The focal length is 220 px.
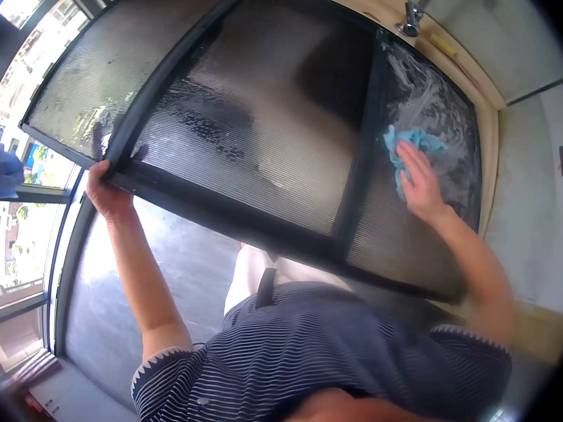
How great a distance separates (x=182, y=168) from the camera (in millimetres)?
255

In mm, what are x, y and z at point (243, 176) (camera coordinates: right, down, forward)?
(-48, -43, 266)

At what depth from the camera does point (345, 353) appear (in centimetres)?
18.5

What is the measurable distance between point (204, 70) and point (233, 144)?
0.466ft

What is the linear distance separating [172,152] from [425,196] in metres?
0.38

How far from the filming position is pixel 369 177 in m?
0.30

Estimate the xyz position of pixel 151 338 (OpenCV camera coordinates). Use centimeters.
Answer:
(-18.3, 18.7, 23.0)

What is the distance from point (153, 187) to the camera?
240 millimetres

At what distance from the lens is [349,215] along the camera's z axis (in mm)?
286

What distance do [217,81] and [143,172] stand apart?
0.17 meters

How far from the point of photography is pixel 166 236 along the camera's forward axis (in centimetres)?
119.0

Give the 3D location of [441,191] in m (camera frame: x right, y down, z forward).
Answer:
(0.324, -0.035, 0.349)

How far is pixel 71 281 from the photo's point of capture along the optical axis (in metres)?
1.00

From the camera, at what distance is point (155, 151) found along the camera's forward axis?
251 mm

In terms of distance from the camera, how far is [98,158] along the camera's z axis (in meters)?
0.22

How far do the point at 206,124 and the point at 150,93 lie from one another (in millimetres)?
103
